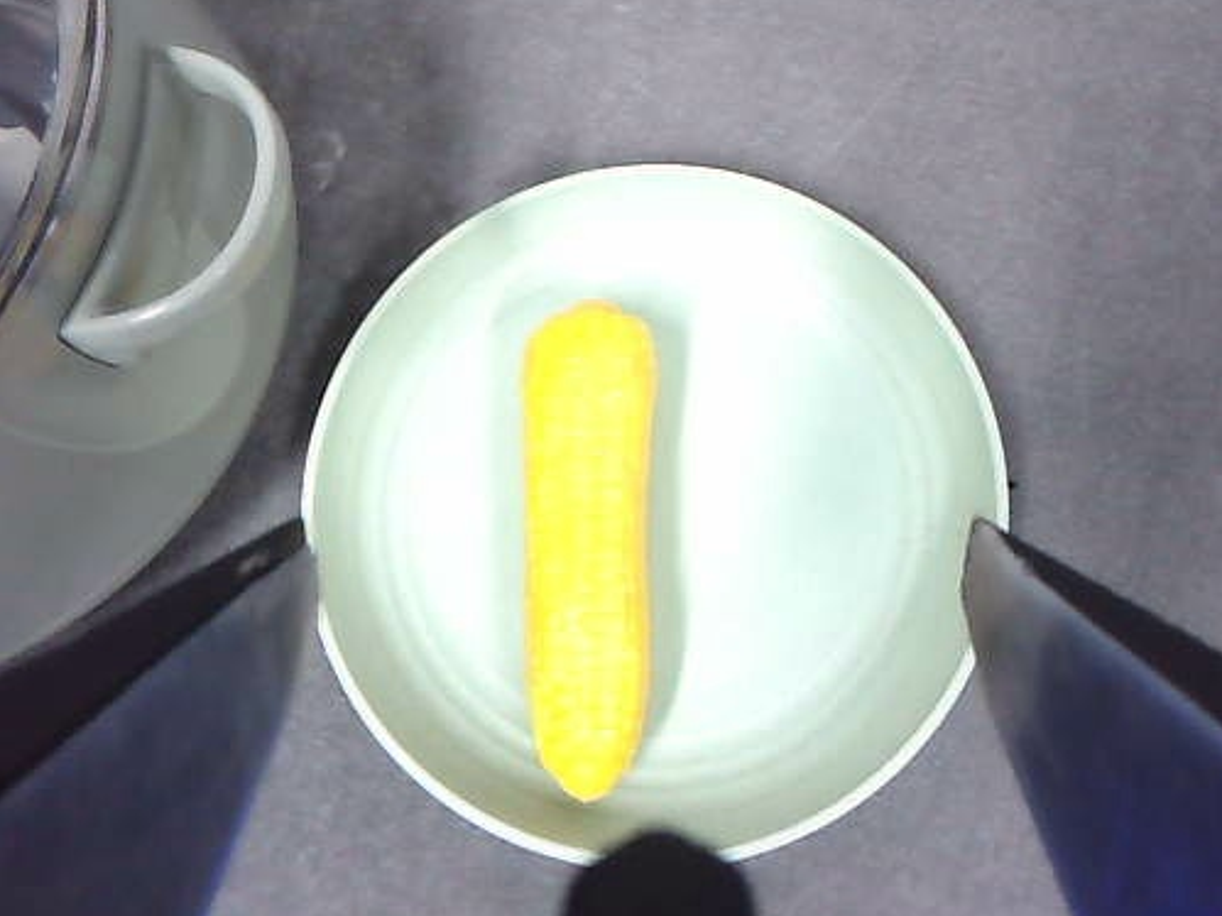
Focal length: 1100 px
Operator: What's the minimum gripper opening that fits around the corn (metres)? Tell me briefly.
Robot: That'd be about 0.034 m.
Operator: Work out how far the plate is from the camera's viewpoint. Use metres. Tell me briefly.
Robot: That's 0.339 m.
Operator: What is the depth value of the corn (metres)? Tell me briefly.
Robot: Somewhere near 0.299 m.
Operator: For the log: distance between the corn at (591, 544) and the plate at (868, 439) (metres)? Tell me briefly.
Robot: About 0.095 m apart.
Operator: The corn, length end to end (metres)? Tell me briefly.
Robot: around 0.136 m
